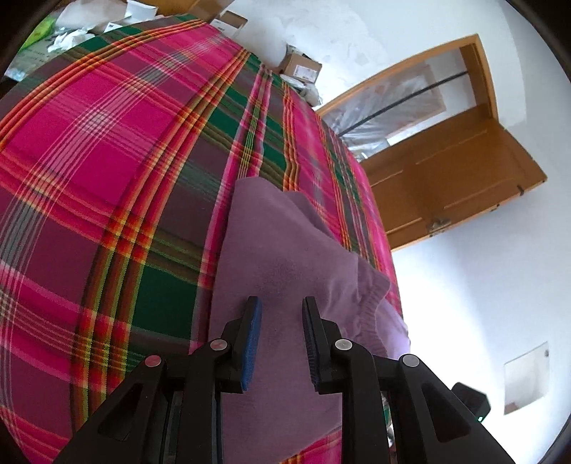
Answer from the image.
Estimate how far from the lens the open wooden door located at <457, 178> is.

119.1 cm

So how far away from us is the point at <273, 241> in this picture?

15.6 cm

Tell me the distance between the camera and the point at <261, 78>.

35.8 cm

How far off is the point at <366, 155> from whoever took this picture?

199.4 cm

